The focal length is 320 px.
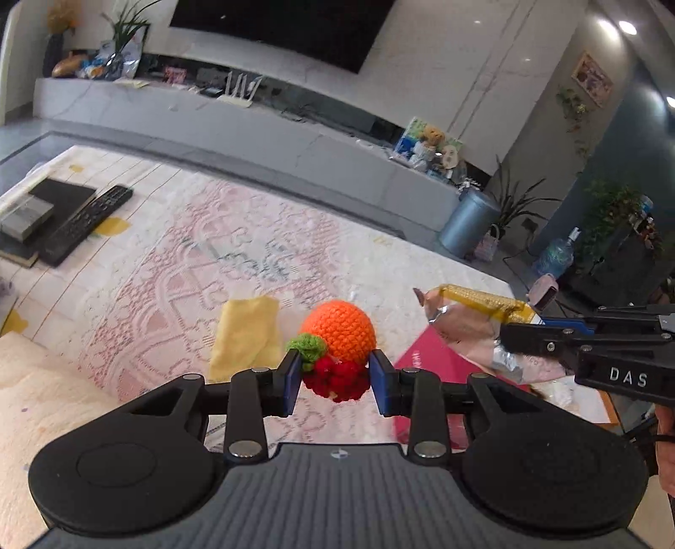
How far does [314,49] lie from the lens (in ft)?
4.55

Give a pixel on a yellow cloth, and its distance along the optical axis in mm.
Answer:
(247, 335), 332 mm

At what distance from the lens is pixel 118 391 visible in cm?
23.9

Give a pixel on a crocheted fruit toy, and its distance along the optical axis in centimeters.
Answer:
(337, 333), 14.7 centimeters

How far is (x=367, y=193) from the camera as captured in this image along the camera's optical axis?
182.3 centimetres

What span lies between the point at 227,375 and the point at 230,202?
363mm

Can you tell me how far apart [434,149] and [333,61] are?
79.7 cm

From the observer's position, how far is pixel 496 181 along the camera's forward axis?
2010mm

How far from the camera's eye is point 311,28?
130.1cm

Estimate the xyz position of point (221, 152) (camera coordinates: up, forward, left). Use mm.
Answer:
(738, 1607, 673)

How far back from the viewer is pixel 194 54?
140.3cm

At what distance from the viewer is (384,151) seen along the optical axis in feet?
5.91

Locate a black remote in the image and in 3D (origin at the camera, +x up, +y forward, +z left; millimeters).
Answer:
(86,224), at (85, 349, 373)

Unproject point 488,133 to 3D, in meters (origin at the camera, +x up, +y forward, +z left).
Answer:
(0.999, 1.786, -1.003)

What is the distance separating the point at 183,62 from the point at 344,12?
1.02m

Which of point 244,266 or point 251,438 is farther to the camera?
point 244,266

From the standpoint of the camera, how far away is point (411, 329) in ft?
1.62

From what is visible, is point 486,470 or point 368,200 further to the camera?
point 368,200

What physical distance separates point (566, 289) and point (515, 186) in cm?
117.4

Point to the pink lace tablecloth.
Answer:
(190, 262)

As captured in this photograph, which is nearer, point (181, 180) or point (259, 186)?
point (181, 180)
